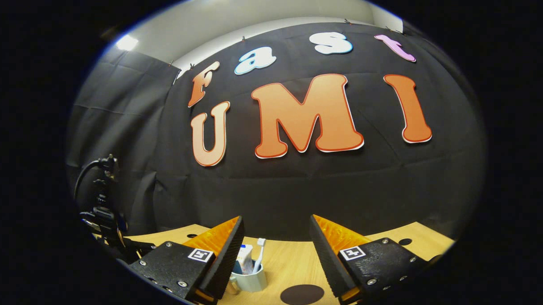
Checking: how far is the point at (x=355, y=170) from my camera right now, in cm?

37.2 cm.

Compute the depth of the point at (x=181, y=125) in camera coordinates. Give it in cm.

71.9 cm.

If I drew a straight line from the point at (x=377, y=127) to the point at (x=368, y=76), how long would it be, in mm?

220 mm.

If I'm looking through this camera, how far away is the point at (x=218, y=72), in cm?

66.3 cm.

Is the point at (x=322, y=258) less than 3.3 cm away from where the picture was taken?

No.

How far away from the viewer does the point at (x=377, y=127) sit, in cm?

34.0 cm.

